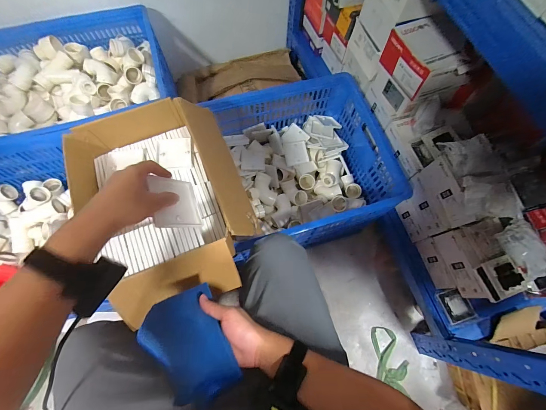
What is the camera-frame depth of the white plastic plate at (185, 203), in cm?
42.0
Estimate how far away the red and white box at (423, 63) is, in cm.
69.8
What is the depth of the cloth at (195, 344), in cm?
39.5
